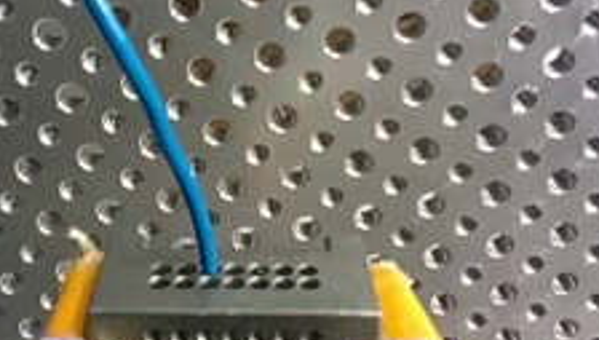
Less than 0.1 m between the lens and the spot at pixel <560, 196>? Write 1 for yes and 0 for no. 0
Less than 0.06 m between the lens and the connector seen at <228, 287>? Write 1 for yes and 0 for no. 0
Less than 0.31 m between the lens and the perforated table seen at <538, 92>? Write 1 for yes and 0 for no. 1
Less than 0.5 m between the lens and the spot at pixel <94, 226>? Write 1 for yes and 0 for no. 1
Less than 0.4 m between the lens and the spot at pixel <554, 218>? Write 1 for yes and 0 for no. 1
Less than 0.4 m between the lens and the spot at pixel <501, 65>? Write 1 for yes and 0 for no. 1
